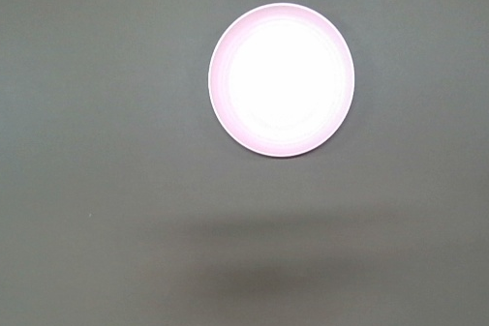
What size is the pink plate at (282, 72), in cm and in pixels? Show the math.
Physical span ≈ 19.9 cm
Opposite edges: (281, 3), (281, 156)
Apparent span = 156 - 3 = 153 px
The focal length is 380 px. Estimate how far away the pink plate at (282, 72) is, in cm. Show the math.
Distance from the camera = focal length × physical span / apparent span = 380 × 19.9 / 153 = 49.4 cm
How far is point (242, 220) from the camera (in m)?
0.57
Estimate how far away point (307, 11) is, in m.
0.48
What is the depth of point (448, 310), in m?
0.59
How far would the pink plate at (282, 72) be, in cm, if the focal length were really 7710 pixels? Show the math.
Distance from the camera = focal length × physical span / apparent span = 7710 × 19.9 / 153 = 1002.8 cm
